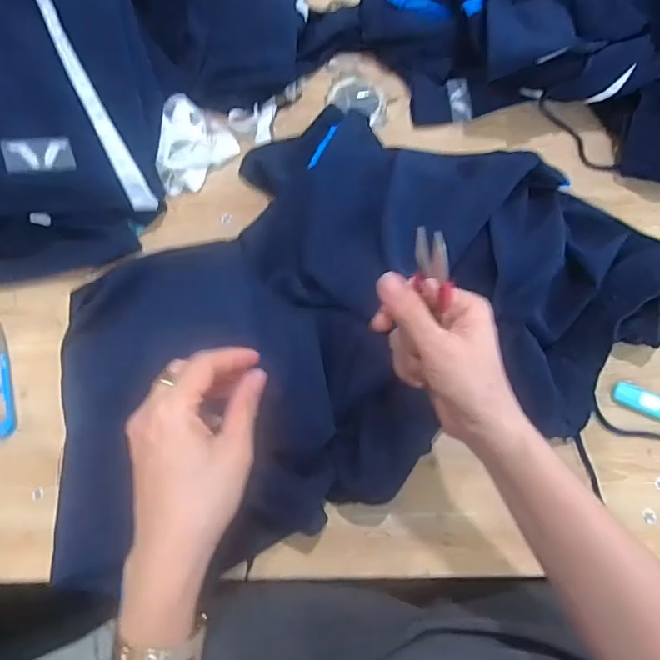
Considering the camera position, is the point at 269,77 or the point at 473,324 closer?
the point at 473,324

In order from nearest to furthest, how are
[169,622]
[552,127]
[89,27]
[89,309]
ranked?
[169,622] < [89,27] < [89,309] < [552,127]

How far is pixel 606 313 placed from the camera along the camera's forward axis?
0.461 meters

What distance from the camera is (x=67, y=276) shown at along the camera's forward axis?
0.532 meters

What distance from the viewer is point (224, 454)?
0.306 meters

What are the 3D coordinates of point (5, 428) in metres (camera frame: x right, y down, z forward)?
(-0.301, 0.091, 0.483)

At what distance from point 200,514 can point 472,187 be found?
0.362 metres

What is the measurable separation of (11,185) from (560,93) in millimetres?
570

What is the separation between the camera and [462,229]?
1.476 ft

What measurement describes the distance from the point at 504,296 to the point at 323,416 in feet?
0.608

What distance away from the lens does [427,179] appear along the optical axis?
0.486 m

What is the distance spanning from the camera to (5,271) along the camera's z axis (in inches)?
20.54

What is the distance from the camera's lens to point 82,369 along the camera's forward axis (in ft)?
1.571

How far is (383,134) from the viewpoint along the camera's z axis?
1.921 feet

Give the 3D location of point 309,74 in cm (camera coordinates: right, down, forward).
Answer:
(-2.4, -30.1, 59.9)

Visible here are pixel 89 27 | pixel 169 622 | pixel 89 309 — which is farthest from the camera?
pixel 89 309

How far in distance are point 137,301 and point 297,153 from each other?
217mm

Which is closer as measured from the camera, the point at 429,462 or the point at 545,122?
the point at 429,462

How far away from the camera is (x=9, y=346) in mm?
508

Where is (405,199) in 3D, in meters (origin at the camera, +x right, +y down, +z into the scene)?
(0.070, -0.121, 0.473)

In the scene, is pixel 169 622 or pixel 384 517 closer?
pixel 169 622

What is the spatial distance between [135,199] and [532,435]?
1.345 feet

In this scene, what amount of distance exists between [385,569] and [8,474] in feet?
1.141
